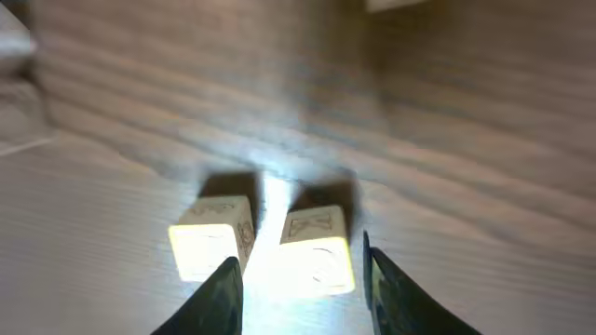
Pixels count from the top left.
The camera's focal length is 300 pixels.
Distance from the fingertips to the cube at x=313, y=266: 4.3cm.
